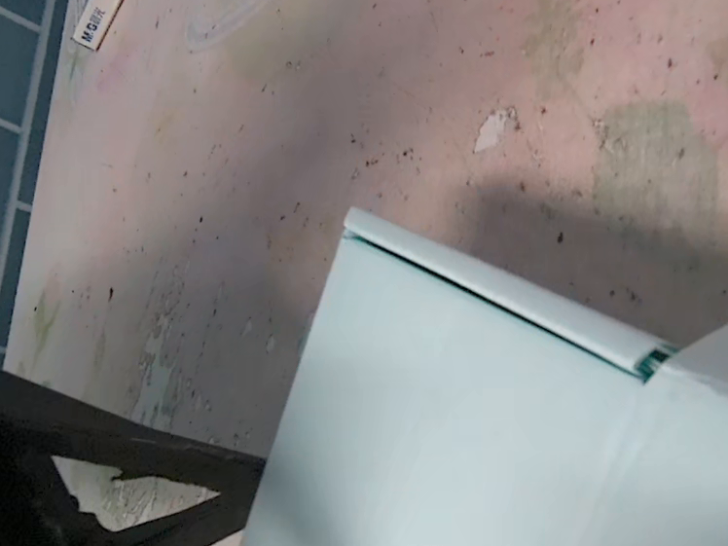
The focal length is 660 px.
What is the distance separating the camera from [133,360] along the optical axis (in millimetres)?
413

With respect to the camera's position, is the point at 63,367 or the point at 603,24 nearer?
the point at 603,24

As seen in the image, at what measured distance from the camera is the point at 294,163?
311 mm

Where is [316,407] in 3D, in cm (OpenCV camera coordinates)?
(-1.1, 3.2, 17.0)

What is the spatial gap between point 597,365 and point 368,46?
0.205 meters

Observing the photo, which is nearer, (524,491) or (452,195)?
(524,491)

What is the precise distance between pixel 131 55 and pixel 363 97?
12.25 inches

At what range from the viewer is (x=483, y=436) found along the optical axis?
119mm

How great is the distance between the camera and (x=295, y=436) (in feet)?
0.570

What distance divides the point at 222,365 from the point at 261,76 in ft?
0.427

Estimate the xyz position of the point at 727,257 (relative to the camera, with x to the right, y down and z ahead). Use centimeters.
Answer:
(7.8, -0.5, 13.1)

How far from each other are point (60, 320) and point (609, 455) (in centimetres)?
51.3

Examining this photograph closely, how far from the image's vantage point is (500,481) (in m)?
0.113

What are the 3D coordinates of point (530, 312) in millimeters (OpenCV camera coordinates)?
(30, 6, 117)

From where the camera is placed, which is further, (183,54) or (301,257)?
(183,54)

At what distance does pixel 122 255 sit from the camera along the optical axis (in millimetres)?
471

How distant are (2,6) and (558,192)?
0.714 meters

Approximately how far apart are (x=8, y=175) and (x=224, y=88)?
0.429 metres

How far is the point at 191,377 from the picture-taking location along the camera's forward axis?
1.139ft

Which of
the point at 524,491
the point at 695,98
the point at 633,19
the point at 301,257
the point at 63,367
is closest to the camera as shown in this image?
the point at 524,491

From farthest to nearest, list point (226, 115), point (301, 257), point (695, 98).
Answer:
point (226, 115), point (301, 257), point (695, 98)

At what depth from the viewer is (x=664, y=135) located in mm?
155

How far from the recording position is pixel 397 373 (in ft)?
0.481
